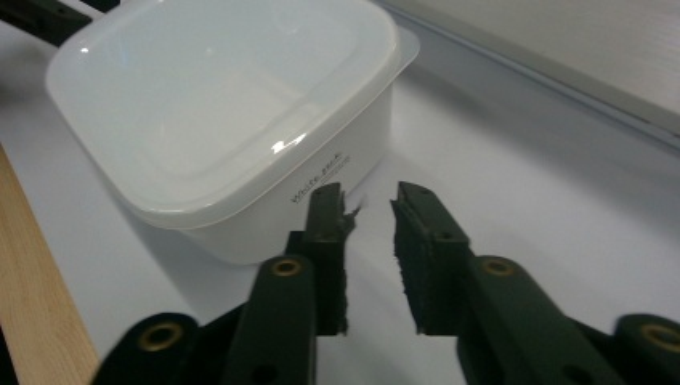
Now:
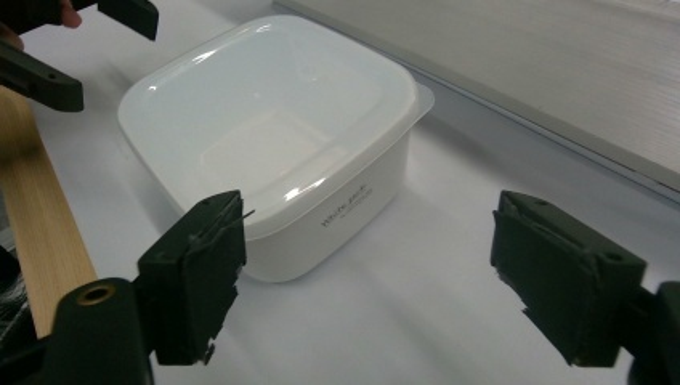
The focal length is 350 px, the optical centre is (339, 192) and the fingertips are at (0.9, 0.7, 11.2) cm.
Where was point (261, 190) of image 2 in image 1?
[219, 162]
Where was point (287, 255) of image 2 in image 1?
[258, 234]
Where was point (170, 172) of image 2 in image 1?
[111, 148]
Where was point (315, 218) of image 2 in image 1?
[283, 195]
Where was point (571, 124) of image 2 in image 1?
[578, 70]
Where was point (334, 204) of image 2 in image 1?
[304, 177]
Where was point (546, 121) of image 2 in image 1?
[548, 67]
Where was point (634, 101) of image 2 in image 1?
[652, 40]
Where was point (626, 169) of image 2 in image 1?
[639, 120]
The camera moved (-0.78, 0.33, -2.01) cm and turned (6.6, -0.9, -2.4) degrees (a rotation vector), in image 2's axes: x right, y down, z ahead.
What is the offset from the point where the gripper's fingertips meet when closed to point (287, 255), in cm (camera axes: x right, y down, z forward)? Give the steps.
In image 1: (258, 234)
Lens distortion: small
With the camera's turn undone = (258, 234) rotated by (-6.6, 0.9, 2.4) degrees = (260, 272)
Disparity in x = 260 − 287 = -27 px
Pixels from centre = 260 − 339 = -79 px
Depth = (focal length × move right − pixels from centre × move ahead) ÷ disparity = (350 × (-0.78) − (-79) × (-2.01)) ÷ (-27) = (-273 − 158.79) ÷ (-27) = -431.79 ÷ (-27) = 16.0 cm
Right of the camera = (x − centre x) × depth ÷ focal length = (287 − 339) × 16.0 ÷ 350 = -2.4 cm
Down from the camera = (y − centre y) × depth ÷ focal length = (255 − 192) × 16.0 ÷ 350 = 2.9 cm
From the fingertips = (right, down, depth) − fingertips = (-2.4, 2.9, 16.0) − (0.9, 0.7, 11.2) = (-3.3, 2.2, 4.8) cm
Between the fingers? no
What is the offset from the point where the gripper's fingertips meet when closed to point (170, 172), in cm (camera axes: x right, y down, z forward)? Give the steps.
In image 1: (111, 148)
Lens distortion: small
With the camera's turn undone = (111, 148) rotated by (-6.6, 0.9, 2.4) degrees = (122, 180)
Disparity in x = 122 − 170 = -48 px
Pixels from centre = 122 − 339 = -217 px
Depth = (focal length × move right − pixels from centre × move ahead) ÷ disparity = (350 × (-0.78) − (-217) × (-2.01)) ÷ (-48) = (-273 − 436.17) ÷ (-48) = -709.17 ÷ (-48) = 14.8 cm
Right of the camera = (x − centre x) × depth ÷ focal length = (170 − 339) × 14.8 ÷ 350 = -7.1 cm
Down from the camera = (y − centre y) × depth ÷ focal length = (172 − 192) × 14.8 ÷ 350 = -0.8 cm
From the fingertips = (right, down, depth) − fingertips = (-7.1, -0.8, 14.8) − (0.9, 0.7, 11.2) = (-8.0, -1.5, 3.6) cm
Between the fingers? no
